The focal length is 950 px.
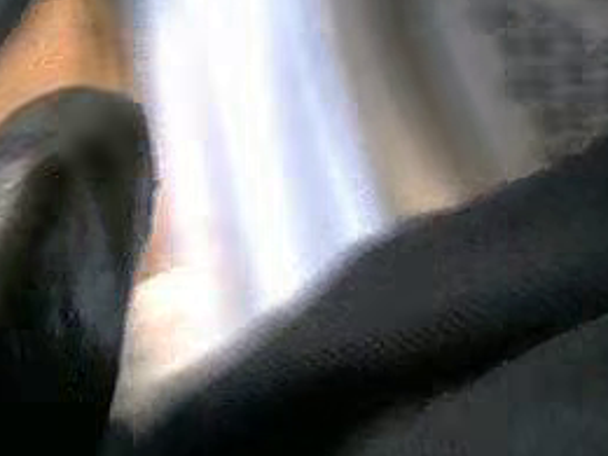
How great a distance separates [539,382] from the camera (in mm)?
92

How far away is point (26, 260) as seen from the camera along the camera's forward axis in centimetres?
6.8

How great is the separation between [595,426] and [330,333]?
28 mm

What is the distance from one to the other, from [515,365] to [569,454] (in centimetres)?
1.3

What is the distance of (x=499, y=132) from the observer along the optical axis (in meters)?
0.152

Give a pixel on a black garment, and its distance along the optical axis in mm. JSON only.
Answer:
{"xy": [543, 445], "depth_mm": 86}

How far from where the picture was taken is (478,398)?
93 millimetres

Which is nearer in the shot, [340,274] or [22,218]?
[22,218]

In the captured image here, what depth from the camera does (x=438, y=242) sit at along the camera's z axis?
0.346ft

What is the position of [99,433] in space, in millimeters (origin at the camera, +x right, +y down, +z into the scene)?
(-18, 18, 86)

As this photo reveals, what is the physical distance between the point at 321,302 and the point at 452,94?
0.203ft

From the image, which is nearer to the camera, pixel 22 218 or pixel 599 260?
pixel 22 218

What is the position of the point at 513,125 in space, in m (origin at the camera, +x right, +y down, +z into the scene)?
(0.034, -0.017, 0.152)

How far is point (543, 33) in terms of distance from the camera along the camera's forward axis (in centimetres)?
15.2

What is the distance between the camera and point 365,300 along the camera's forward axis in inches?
4.02

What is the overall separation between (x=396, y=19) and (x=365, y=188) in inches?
1.23

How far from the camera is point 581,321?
0.097m
